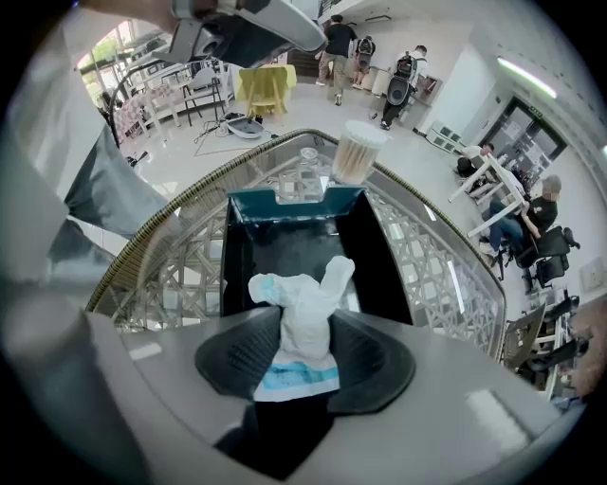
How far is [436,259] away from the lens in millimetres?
176

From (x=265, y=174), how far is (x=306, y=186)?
0.226 ft

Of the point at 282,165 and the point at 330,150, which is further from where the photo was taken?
the point at 330,150

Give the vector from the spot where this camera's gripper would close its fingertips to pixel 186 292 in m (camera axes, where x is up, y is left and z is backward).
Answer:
(-0.005, 0.122, -0.016)

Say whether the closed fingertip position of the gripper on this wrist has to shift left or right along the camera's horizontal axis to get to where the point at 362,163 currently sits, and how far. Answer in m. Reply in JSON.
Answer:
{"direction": "right", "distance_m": 0.080}

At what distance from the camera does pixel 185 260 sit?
0.137 m

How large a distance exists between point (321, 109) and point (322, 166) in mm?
2680

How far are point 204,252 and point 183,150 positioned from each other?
1911mm

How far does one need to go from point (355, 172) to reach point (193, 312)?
0.258 m

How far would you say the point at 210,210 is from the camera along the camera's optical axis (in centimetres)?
16.8

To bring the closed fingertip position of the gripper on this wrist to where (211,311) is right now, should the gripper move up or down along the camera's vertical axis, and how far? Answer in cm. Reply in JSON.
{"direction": "down", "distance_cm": 2.1}

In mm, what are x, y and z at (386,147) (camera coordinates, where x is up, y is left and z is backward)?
(1229, -1083, -1585)

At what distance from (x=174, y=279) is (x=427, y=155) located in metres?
3.084

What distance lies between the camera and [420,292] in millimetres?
153

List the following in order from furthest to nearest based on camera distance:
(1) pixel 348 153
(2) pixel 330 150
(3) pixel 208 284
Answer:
1. (2) pixel 330 150
2. (1) pixel 348 153
3. (3) pixel 208 284

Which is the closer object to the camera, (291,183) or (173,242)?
(173,242)

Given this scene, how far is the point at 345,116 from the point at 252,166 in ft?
8.678

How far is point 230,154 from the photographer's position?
3.821 feet

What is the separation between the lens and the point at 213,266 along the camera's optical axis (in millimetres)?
139

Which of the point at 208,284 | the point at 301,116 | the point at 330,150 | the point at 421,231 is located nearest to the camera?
the point at 208,284

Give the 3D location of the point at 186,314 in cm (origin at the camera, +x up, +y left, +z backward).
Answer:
(-8.0, 12.5, -11.3)

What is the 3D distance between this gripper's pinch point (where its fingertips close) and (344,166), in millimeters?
178

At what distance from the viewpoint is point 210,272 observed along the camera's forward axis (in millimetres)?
136

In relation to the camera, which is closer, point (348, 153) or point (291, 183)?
point (348, 153)

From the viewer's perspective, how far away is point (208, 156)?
1136mm

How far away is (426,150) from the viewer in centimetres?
188.8

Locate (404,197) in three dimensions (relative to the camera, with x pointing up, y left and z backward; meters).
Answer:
(0.072, -0.173, -0.217)
